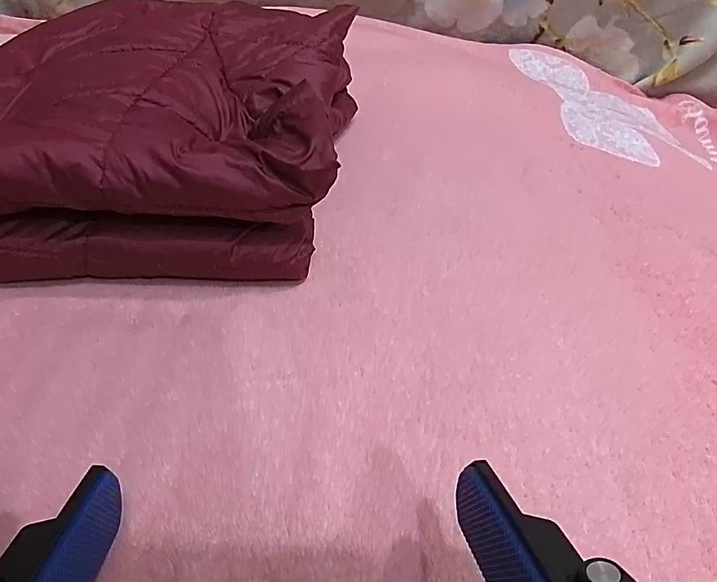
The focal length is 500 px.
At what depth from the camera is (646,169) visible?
1.311 ft

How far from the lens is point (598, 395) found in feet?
0.597

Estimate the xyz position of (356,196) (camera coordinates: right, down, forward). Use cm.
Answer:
(0.0, -5.1, 27.1)

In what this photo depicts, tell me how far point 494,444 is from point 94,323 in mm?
153

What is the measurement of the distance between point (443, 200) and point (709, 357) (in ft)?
0.554

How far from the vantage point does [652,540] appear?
133mm

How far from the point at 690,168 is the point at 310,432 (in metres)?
0.486

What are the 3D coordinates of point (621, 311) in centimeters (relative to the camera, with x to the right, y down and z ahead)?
(13.1, 0.7, 22.6)

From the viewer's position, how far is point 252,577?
0.112 m

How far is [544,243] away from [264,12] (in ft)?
0.735

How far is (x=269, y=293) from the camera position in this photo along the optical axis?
201 mm

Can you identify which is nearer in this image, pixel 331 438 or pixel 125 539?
pixel 125 539

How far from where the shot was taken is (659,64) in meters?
0.590

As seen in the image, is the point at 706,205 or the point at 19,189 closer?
the point at 19,189

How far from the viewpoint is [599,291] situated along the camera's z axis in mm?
237

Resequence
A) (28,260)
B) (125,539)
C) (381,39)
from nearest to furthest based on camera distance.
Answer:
(125,539)
(28,260)
(381,39)

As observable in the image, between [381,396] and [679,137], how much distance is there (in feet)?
2.041

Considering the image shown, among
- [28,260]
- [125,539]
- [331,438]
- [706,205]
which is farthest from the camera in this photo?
[706,205]

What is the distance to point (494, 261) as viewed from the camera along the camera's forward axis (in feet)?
0.794

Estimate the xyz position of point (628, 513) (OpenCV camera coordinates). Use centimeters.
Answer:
(9.4, 7.1, 14.1)

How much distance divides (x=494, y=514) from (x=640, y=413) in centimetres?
12.2

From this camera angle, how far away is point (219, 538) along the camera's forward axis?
0.119m

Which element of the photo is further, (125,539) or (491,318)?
(491,318)
